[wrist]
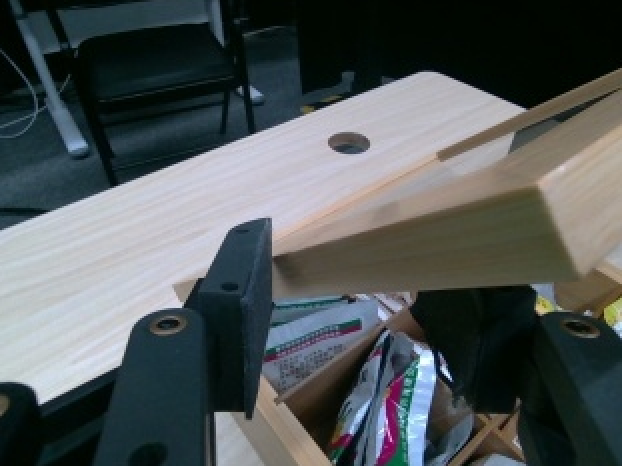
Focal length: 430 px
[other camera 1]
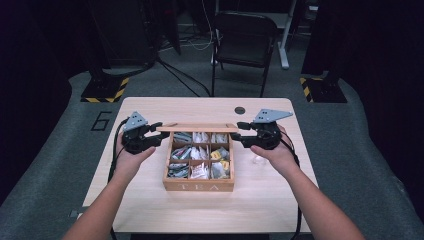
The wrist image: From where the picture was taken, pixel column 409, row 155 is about 49.5 centimeters away.
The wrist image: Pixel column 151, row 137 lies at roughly 168.4 centimeters from the camera.
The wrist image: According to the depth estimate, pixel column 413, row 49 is 147.6 centimeters from the camera.
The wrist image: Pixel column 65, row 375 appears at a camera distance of 29.2 centimeters.
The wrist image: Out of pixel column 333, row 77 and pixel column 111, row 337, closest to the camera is pixel column 111, row 337.
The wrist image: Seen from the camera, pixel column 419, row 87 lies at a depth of 62.6 centimeters.
